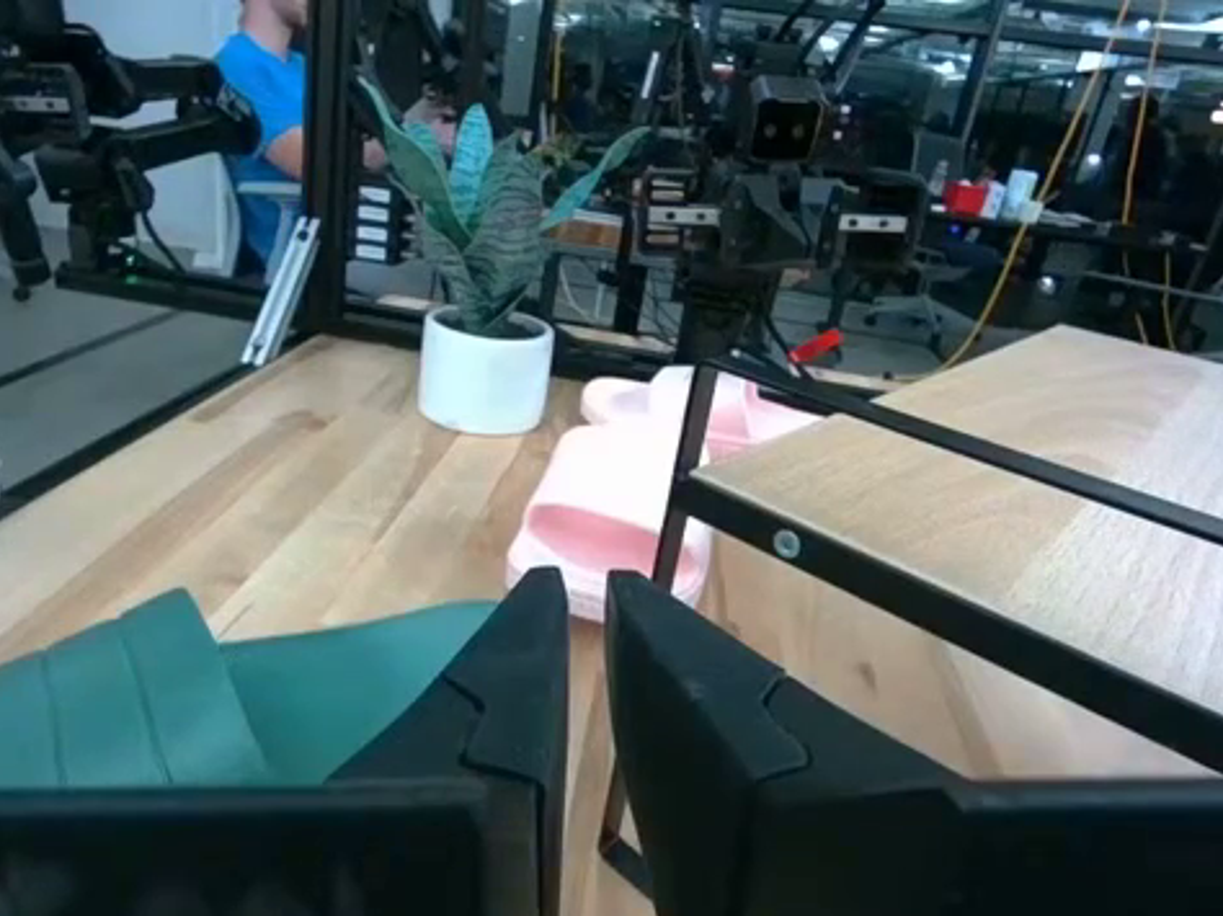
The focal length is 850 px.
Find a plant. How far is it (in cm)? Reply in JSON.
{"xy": [486, 228], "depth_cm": 58.0}
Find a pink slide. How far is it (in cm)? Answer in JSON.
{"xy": [594, 514], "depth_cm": 43.0}
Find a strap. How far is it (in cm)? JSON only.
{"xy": [143, 661], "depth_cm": 26.4}
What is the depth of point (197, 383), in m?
0.652
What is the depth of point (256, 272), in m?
0.845
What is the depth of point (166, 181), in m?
0.906
